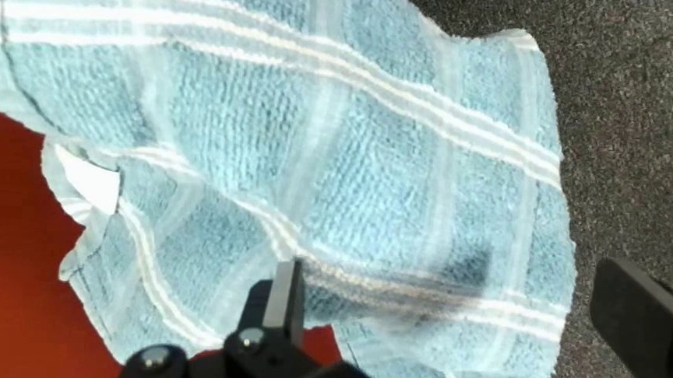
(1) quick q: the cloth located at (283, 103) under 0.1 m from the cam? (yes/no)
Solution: no
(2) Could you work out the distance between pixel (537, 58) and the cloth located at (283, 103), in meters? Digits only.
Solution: 0.135
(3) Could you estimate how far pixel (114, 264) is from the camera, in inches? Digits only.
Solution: 9.0
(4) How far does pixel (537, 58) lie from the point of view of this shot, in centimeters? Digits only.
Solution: 22.7
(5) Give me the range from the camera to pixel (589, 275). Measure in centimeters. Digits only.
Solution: 114.5
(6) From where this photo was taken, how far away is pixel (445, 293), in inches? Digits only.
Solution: 6.7
